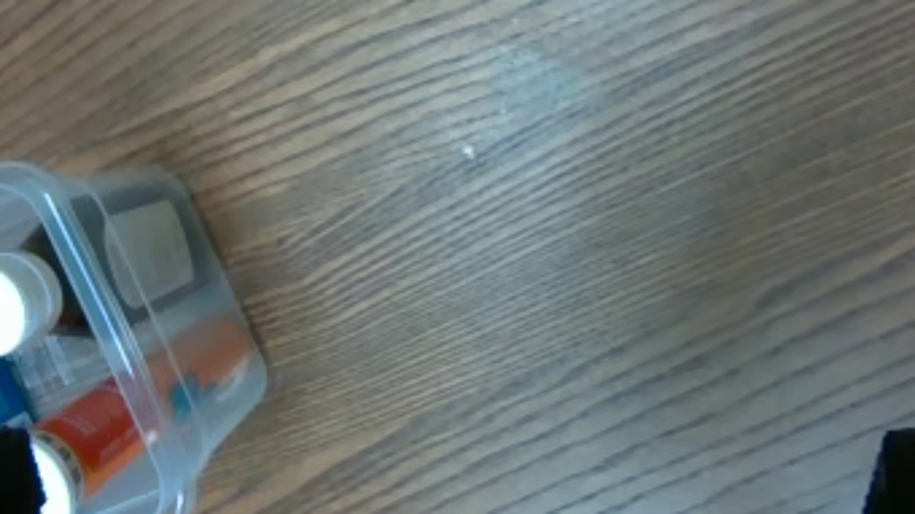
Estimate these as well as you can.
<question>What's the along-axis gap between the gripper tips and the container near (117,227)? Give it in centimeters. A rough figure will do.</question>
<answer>20 cm.</answer>
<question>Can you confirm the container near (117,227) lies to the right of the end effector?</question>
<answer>no</answer>
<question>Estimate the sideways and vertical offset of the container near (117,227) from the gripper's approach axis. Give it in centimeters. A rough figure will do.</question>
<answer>12 cm left; 8 cm down.</answer>
